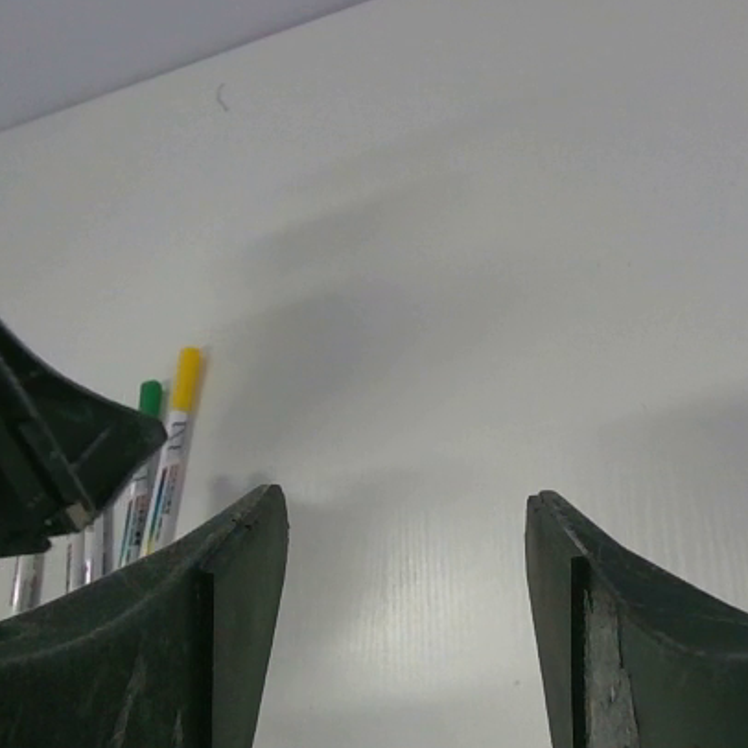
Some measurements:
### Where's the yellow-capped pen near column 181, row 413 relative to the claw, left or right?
left

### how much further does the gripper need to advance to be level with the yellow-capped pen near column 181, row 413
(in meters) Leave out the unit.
0.186

